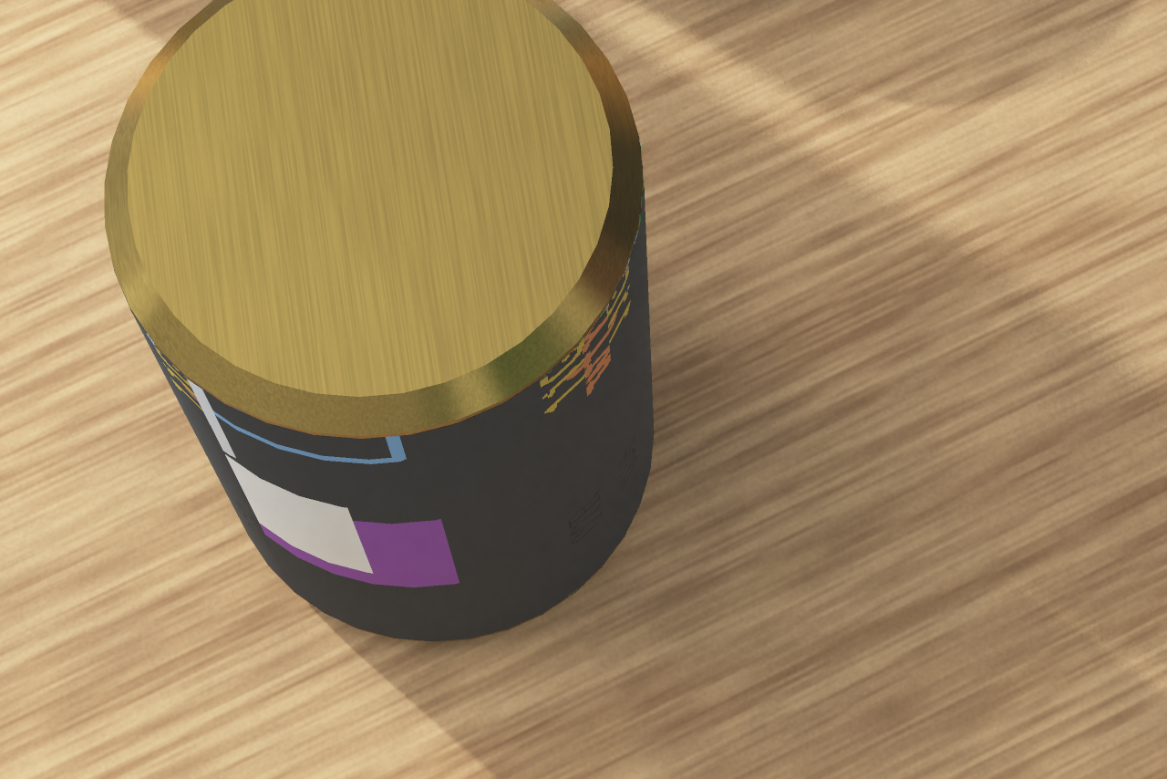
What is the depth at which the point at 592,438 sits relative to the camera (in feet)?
1.254

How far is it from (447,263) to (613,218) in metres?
0.023

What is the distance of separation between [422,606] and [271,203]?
0.091 meters

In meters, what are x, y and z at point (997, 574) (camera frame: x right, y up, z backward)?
(0.070, -0.031, -0.442)

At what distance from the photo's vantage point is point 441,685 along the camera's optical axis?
1.439 feet

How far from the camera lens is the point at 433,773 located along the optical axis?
17.06 inches

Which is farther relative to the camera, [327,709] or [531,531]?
[327,709]

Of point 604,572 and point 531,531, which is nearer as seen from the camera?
point 531,531

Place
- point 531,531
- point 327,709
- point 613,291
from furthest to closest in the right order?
1. point 327,709
2. point 531,531
3. point 613,291

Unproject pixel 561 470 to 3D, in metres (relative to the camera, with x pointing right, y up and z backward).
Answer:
(-0.003, -0.012, -0.381)

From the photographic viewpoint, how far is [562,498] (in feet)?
1.287

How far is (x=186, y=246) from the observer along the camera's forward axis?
0.348 metres

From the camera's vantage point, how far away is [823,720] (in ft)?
1.424

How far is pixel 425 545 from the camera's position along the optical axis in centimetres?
38.7

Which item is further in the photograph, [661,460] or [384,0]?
[661,460]

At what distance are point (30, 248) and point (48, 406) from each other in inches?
1.22

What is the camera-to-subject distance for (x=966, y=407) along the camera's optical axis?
0.453 m

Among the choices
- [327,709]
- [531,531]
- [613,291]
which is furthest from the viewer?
[327,709]

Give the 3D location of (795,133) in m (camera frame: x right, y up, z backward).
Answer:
(0.039, 0.047, -0.473)

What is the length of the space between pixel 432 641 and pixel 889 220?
0.368 ft

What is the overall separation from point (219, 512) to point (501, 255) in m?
0.124

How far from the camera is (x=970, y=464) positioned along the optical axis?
1.473 feet

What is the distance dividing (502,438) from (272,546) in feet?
0.244
